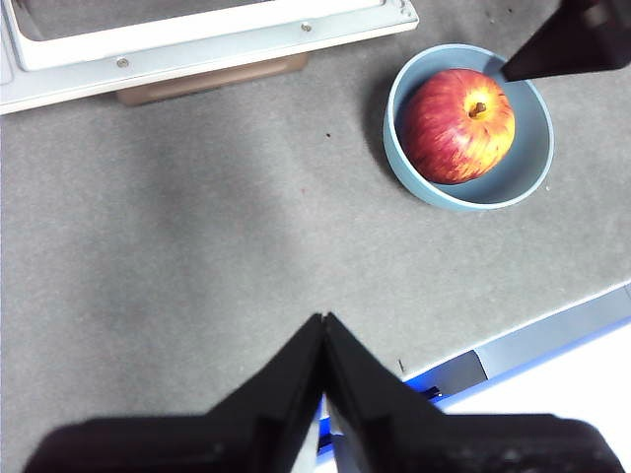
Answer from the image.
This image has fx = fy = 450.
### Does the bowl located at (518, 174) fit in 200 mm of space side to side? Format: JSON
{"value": true}

